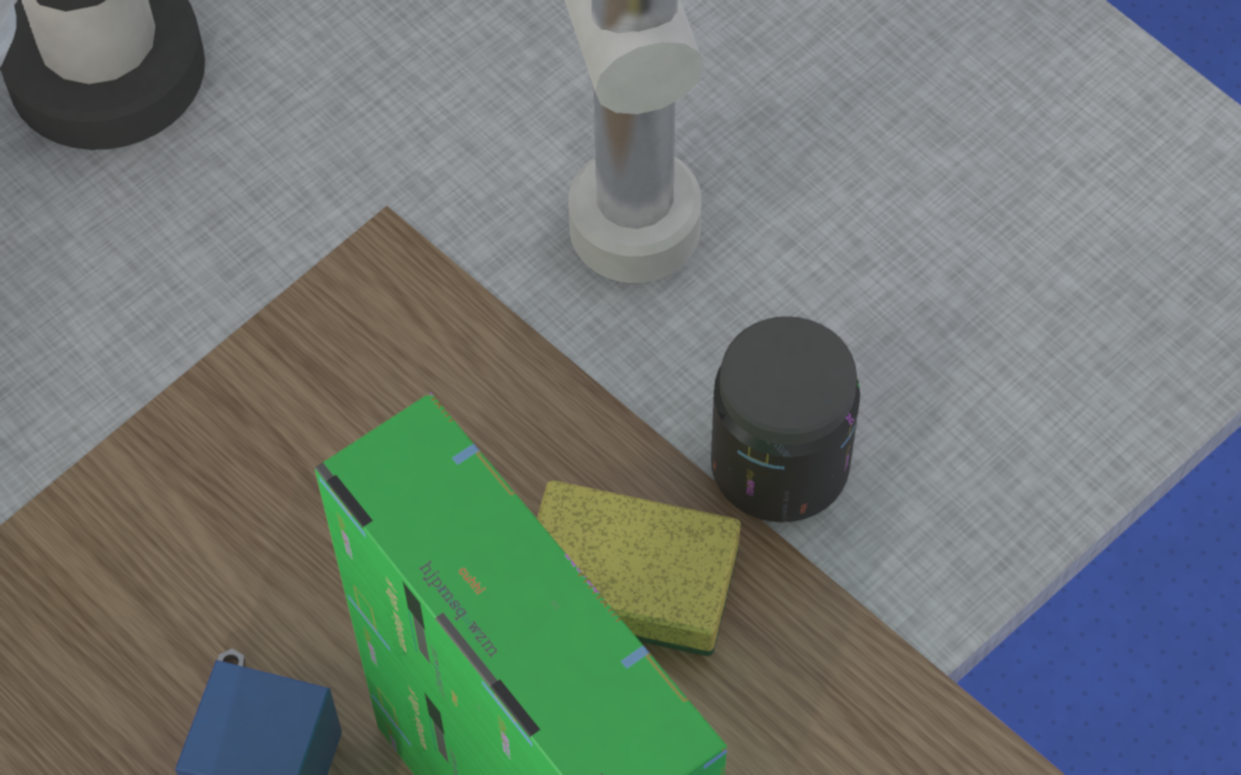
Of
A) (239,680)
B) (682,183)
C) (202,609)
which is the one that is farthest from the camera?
(682,183)

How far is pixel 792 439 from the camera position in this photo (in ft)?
4.10

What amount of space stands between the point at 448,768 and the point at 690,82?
14.04 inches

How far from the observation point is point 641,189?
1.35 meters

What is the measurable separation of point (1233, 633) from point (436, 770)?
1126mm

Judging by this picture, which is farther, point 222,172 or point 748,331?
point 222,172

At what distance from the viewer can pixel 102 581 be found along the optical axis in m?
1.32

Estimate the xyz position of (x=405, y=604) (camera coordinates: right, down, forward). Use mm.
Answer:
(-87, 88, 1034)

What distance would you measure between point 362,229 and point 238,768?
348mm

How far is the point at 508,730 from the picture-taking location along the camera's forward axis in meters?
1.00

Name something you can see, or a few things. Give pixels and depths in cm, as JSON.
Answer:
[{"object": "sponge", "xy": [649, 561], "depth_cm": 128.5}]

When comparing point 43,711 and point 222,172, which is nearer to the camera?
point 43,711

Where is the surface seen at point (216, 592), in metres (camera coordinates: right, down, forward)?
(-0.207, 0.105, 1.312)

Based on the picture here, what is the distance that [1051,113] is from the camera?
1.46 meters

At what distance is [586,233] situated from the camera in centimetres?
138.1

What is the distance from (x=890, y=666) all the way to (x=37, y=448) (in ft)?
1.52

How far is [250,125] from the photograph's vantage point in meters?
1.46

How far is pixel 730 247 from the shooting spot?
4.641 ft
